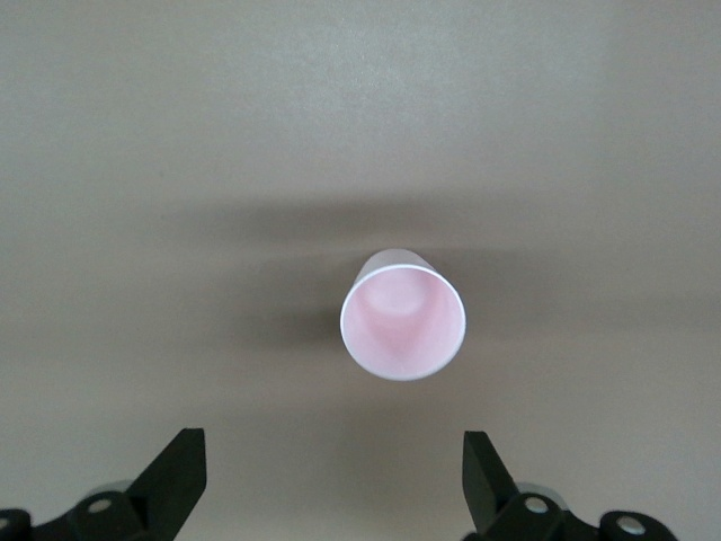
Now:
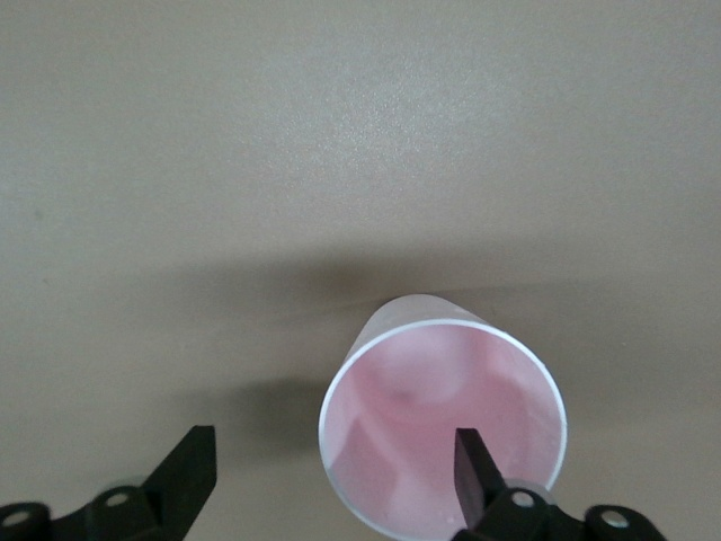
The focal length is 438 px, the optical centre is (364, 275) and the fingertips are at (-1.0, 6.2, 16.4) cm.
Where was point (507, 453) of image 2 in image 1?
[431, 346]
